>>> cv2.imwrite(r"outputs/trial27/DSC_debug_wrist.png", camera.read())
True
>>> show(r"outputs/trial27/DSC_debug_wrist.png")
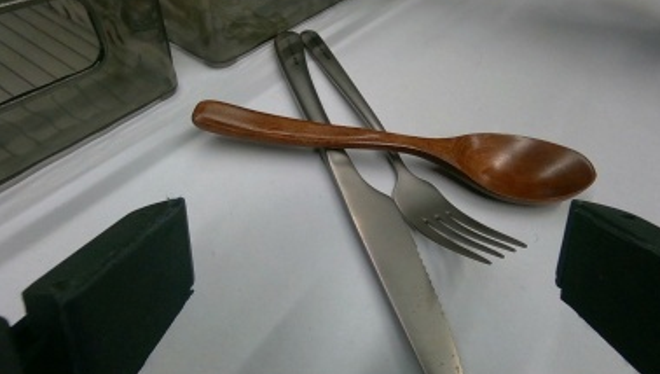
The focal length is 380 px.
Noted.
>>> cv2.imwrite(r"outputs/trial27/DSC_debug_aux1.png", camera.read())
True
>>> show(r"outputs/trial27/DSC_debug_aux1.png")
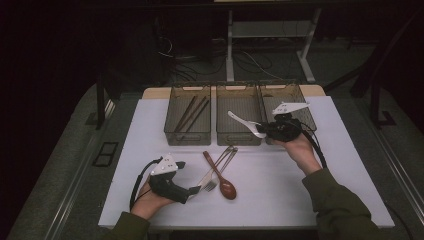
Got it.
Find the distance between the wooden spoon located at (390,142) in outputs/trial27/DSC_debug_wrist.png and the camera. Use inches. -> About 6.8 inches
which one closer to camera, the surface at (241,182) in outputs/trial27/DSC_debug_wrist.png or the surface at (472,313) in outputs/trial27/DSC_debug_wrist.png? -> The surface at (472,313) in outputs/trial27/DSC_debug_wrist.png
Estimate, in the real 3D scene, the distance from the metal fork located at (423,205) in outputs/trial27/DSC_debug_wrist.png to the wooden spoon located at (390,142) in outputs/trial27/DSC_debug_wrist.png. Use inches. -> About 1.3 inches
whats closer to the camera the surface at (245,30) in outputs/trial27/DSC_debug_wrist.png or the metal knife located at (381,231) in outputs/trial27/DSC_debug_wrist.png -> The metal knife located at (381,231) in outputs/trial27/DSC_debug_wrist.png
